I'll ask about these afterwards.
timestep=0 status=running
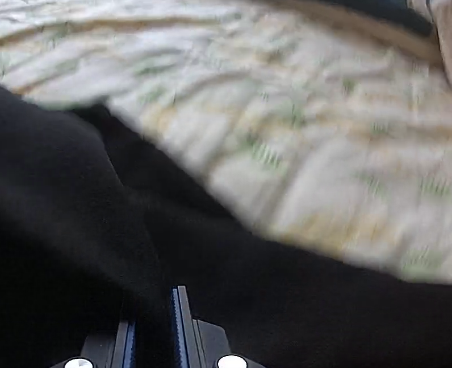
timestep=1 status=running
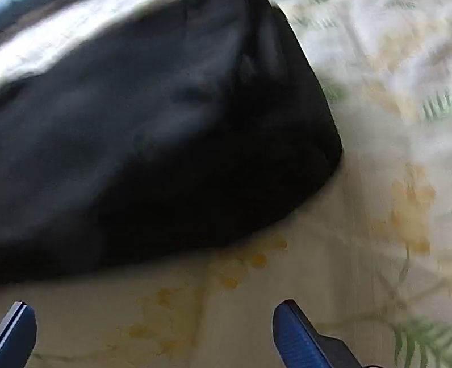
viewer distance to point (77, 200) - 0.160 m
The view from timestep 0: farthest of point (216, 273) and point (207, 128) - point (207, 128)
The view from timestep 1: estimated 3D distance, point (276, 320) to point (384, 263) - 0.065 m
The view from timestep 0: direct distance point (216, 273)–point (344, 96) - 0.311 m
